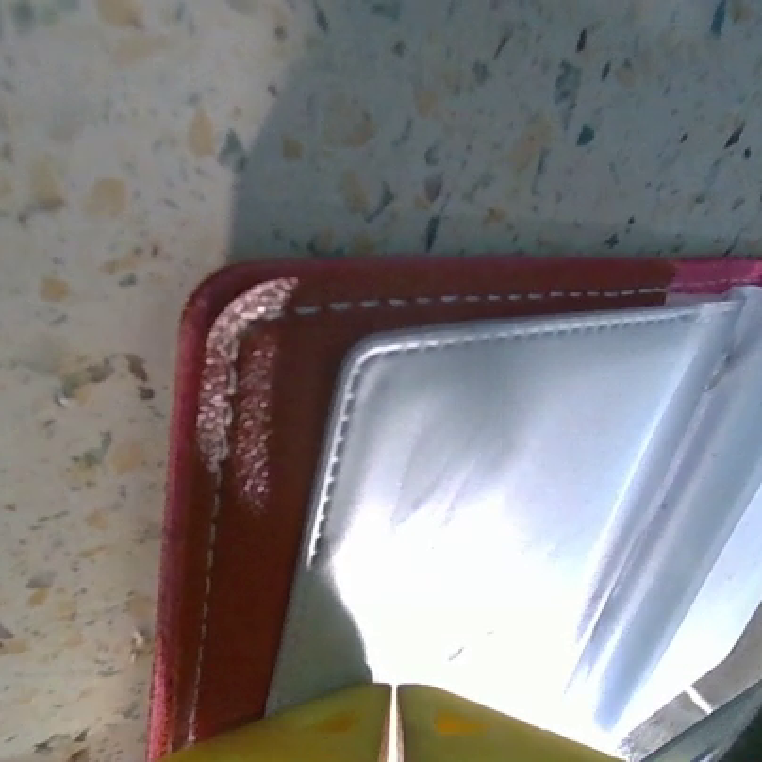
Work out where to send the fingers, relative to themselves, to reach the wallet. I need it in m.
Move the gripper 0.015 m right, 0.029 m up and 0.010 m forward.
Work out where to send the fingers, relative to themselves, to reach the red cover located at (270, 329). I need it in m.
Move the gripper 0.010 m left, 0.055 m up and 0.013 m back.
